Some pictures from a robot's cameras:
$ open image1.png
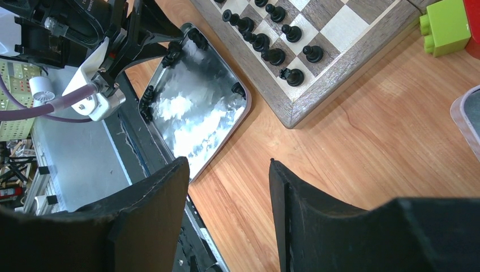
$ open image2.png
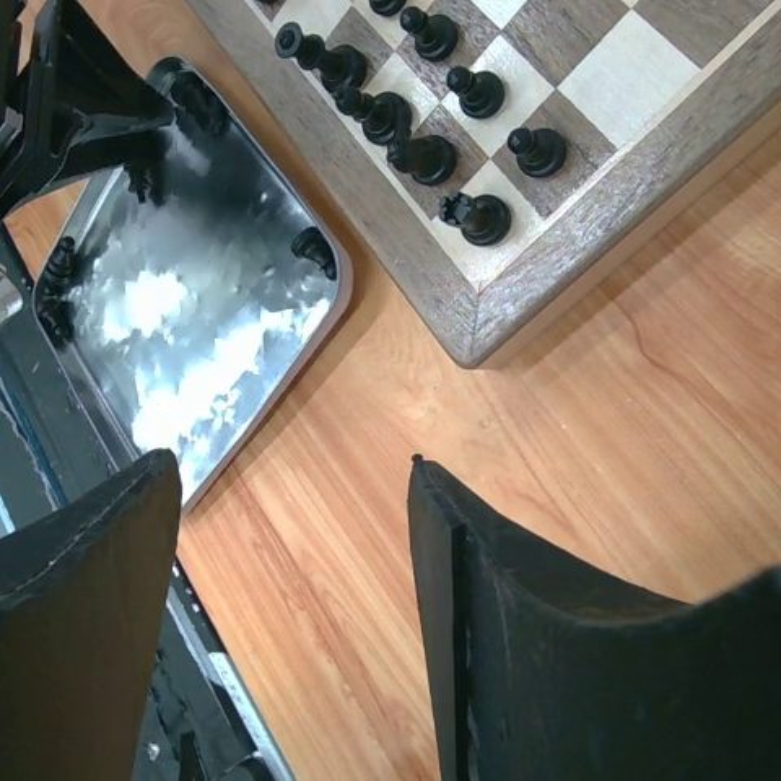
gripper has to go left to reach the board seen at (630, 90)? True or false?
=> false
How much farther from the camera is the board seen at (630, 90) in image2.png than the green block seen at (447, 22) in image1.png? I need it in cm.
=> 4.4
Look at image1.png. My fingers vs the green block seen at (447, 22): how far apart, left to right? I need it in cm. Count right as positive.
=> 15.3
